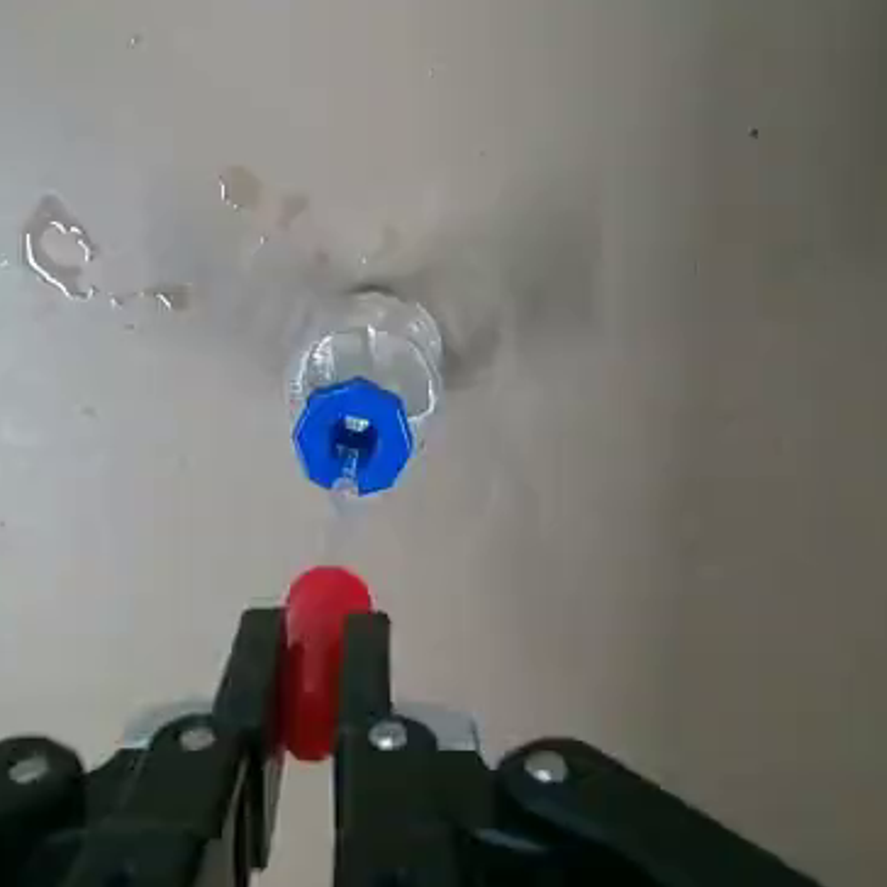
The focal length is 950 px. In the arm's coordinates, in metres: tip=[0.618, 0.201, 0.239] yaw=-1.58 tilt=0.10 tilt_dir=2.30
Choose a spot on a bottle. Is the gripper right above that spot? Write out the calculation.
Bottle: at (364, 383)
Where the gripper would land: (376, 430)
Gap right in the image ≈ -0.003 m
Gap up in the image ≈ 0.013 m
Image right, in the arm's axes = (cos(yaw), sin(yaw)) = (cos(-1.58), sin(-1.58)) = (-0.009, -1.000)
Image up, in the arm's axes = (-sin(yaw), cos(yaw)) = (1.000, -0.009)
Move = gap right × image right + gap up × image up = -0.003 × (-0.009, -1.000) + 0.013 × (1.000, -0.009) = (0.013, 0.003) m
Goal = tip + move = (0.618, 0.201) + (0.013, 0.003) = (0.631, 0.204) m
Distance to move = √(0.013² + 0.003²) = 0.013 m
Lined up (within 0.02 m)? 0.013 < 0.02, so yes
